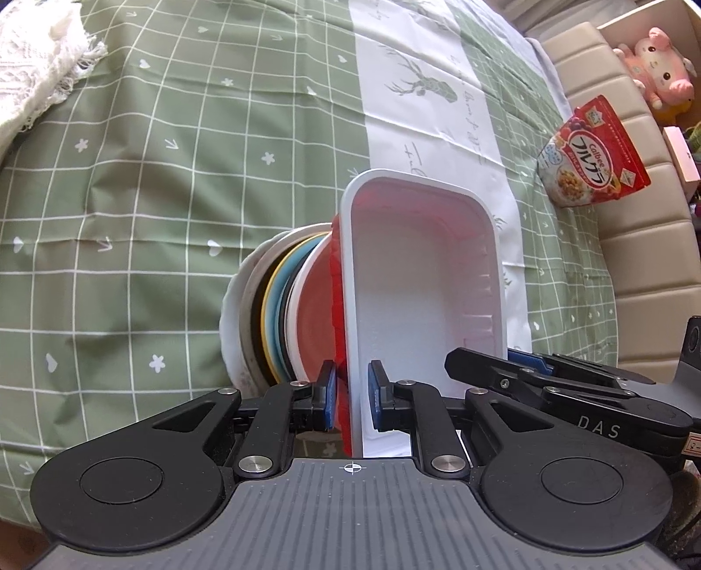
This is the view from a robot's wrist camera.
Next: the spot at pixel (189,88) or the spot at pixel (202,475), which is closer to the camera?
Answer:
the spot at pixel (202,475)
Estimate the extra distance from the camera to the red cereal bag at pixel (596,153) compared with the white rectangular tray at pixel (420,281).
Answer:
33 cm
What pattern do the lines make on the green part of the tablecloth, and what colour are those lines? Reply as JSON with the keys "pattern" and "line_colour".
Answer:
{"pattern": "grid", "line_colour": "white"}
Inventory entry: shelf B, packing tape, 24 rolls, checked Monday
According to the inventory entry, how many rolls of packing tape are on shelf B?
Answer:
There are 24 rolls of packing tape on shelf B.
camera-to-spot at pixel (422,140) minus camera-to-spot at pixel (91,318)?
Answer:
23 cm
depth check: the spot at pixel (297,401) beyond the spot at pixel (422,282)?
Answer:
nope
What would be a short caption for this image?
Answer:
Robot gripper handling tableware
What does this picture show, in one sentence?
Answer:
A robot gripper holds the edge of a white rectangular container above a table with a patterned cloth, next to a stack of round dishes, with a red food bag and a second robot arm nearby.
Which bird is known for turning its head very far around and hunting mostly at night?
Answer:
The owl
